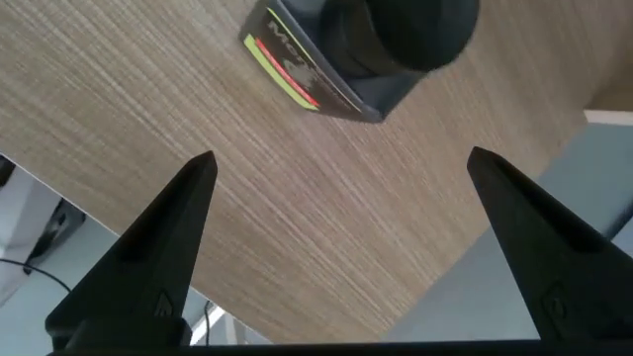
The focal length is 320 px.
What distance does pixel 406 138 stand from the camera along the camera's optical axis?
22.7 cm

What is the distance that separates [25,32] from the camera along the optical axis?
14.7 cm

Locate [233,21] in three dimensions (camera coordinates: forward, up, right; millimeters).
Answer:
(176, 85, -45)

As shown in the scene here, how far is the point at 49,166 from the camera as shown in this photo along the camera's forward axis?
0.160 m

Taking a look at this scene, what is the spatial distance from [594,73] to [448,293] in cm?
119.5

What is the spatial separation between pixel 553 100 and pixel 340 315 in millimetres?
244

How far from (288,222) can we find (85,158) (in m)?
0.117

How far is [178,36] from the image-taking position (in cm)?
16.8

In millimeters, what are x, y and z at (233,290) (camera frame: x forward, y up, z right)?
(209, -74, -53)

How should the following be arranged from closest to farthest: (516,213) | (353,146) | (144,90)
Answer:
(516,213) → (144,90) → (353,146)

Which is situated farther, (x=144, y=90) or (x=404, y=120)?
(x=404, y=120)

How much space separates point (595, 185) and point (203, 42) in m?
1.810

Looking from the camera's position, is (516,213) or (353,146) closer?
(516,213)

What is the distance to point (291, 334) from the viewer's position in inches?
9.15

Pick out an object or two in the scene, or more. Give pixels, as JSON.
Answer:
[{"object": "dark bottle", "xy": [346, 49]}]

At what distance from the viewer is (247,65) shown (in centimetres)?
18.4

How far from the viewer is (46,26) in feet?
0.488

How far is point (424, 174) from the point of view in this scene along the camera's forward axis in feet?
0.783
